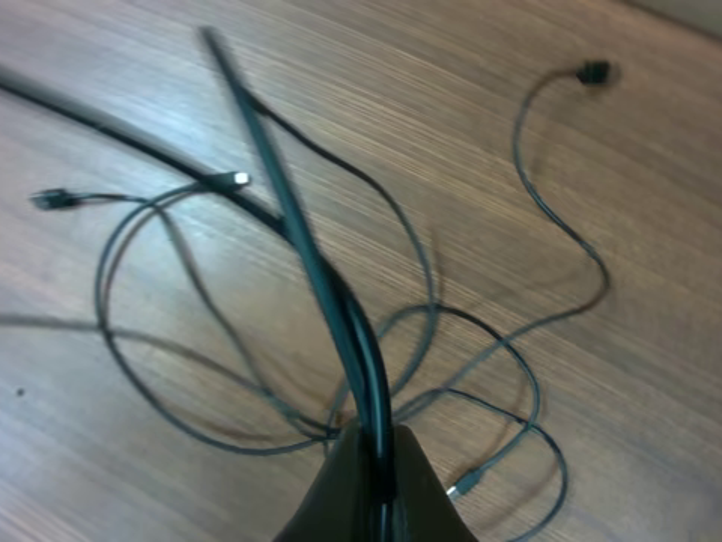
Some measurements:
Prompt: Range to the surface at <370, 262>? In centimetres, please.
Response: roughly 34.4 cm

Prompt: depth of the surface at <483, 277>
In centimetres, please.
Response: roughly 33.3 cm

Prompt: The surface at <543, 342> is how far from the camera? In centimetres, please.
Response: roughly 32.4 cm

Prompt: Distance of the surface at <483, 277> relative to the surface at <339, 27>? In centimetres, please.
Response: roughly 21.4 cm

